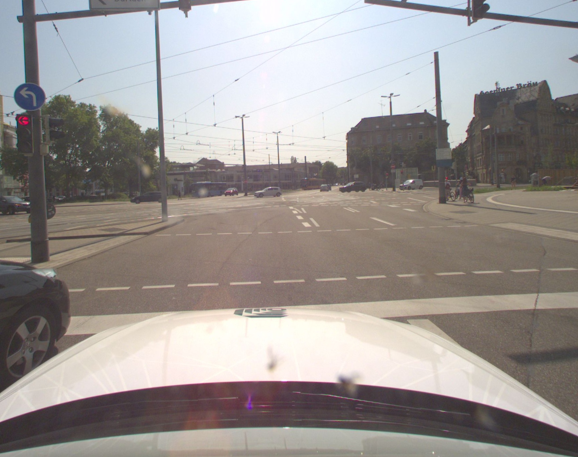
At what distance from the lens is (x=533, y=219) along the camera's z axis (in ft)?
43.6

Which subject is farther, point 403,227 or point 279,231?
point 403,227

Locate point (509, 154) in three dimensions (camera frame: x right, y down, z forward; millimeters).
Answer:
(52318, -17894, 81378)

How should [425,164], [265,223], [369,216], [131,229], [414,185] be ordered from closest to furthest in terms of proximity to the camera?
[131,229]
[265,223]
[369,216]
[414,185]
[425,164]

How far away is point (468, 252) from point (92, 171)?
67130mm

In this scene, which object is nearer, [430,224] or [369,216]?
[430,224]

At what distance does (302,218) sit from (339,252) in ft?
27.3

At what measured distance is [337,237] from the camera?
9.93 m

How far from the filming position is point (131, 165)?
71.5 metres

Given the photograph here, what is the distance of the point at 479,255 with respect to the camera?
7400mm

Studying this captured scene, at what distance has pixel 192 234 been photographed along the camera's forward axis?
35.4ft

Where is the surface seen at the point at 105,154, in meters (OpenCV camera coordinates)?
(-41.79, -16.34, 67.15)

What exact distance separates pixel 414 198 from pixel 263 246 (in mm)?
24250

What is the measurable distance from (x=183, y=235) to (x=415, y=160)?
255 ft

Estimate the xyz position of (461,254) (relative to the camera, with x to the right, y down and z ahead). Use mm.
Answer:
(3650, 507, 7455)

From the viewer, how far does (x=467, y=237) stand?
9.97 meters

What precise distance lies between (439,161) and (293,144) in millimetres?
13223

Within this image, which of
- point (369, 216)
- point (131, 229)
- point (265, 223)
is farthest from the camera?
point (369, 216)

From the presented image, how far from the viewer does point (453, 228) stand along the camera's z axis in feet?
38.9

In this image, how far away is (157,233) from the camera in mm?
11083

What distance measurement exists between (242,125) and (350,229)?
4629 cm

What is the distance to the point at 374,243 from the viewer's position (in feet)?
29.4

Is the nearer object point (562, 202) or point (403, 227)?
point (403, 227)
